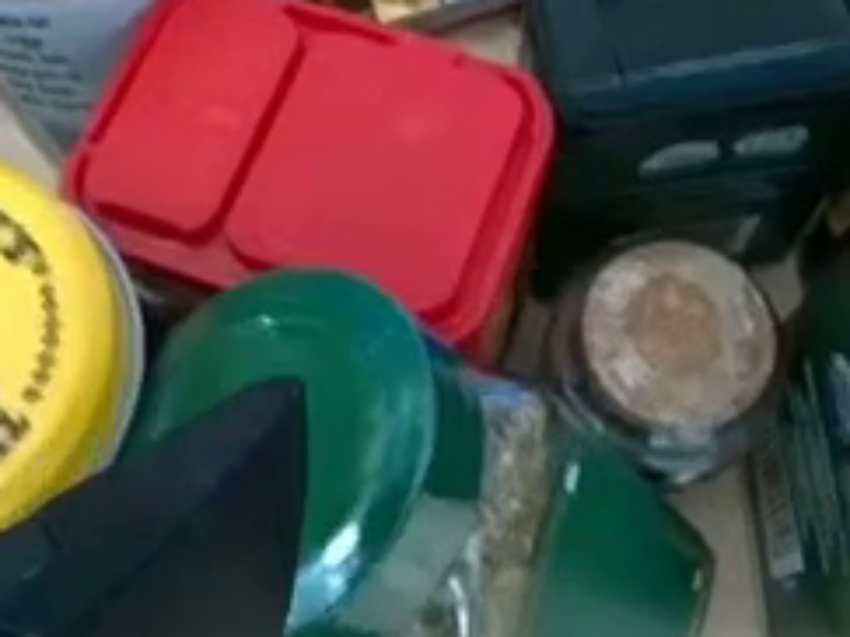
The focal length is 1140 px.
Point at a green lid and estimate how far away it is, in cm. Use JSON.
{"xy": [309, 327], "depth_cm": 12.4}
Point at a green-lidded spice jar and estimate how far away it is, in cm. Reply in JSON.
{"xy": [501, 565], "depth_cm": 13.3}
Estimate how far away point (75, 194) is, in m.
0.16
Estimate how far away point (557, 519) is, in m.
0.14
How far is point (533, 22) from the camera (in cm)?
17.5
